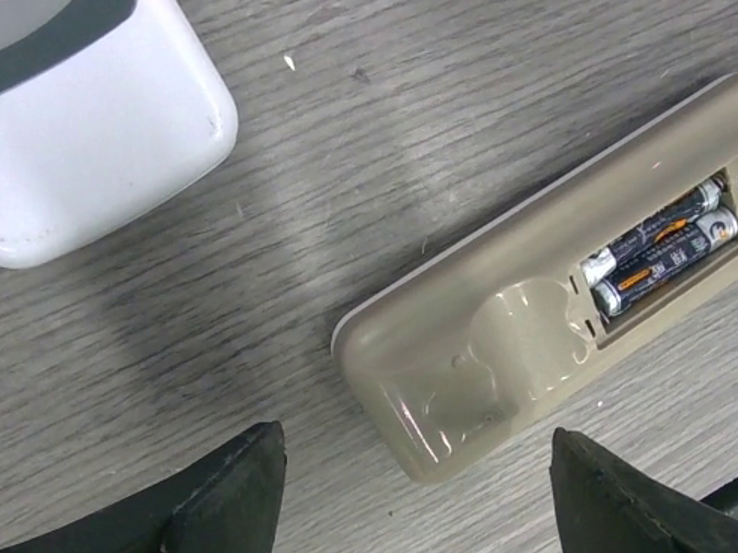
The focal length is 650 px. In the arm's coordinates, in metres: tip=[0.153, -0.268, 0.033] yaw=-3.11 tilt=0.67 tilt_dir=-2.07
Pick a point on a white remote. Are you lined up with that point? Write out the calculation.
White remote: at (44, 108)
Where the gripper would land if it went straight down: (412, 440)
Offset right in the picture ≈ -0.065 m
Offset up in the picture ≈ 0.070 m
Picture right, in the arm's axes = (cos(yaw), sin(yaw)) = (cos(-3.11), sin(-3.11)) = (-1.000, -0.032)
Picture up, in the arm's axes = (-sin(yaw), cos(yaw)) = (0.032, -1.000)
Move = offset right * picture right + offset up * picture up = -0.065 * (-1.000, -0.032) + 0.070 * (0.032, -1.000) = (0.067, -0.068) m
Goal = tip + move = (0.153, -0.268) + (0.067, -0.068) = (0.220, -0.336) m
Distance to move = sqrt(0.067^2 + (-0.068)^2) = 0.095 m
Lined up (within 0.02 m)? 0.095 >= 0.02, so no
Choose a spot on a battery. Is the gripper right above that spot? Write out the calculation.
Battery: at (699, 239)
Where the gripper would land if it went straight down: (412, 440)
Offset right in the picture ≈ 0.076 m
Offset up in the picture ≈ 0.043 m
Picture right, in the arm's axes = (cos(yaw), sin(yaw)) = (cos(-3.11), sin(-3.11)) = (-1.000, -0.032)
Picture up, in the arm's axes = (-sin(yaw), cos(yaw)) = (0.032, -1.000)
Move = offset right * picture right + offset up * picture up = 0.076 * (-1.000, -0.032) + 0.043 * (0.032, -1.000) = (-0.075, -0.045) m
Goal = tip + move = (0.153, -0.268) + (-0.075, -0.045) = (0.078, -0.313) m
Distance to move = sqrt((-0.075)^2 + (-0.045)^2) = 0.087 m
Lined up (within 0.02 m)? 0.087 >= 0.02, so no
